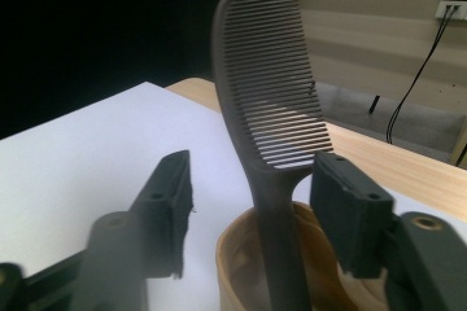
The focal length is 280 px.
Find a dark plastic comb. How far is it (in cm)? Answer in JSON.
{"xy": [262, 70], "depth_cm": 12.7}
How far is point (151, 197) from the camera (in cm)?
7.5
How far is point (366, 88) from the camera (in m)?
1.319
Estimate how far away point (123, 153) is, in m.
0.329
